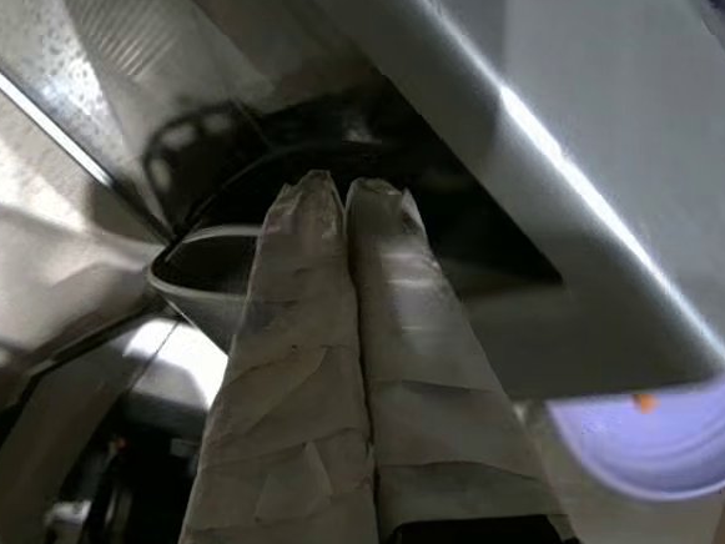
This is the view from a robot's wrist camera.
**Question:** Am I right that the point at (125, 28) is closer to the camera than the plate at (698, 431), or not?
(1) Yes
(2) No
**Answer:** 1

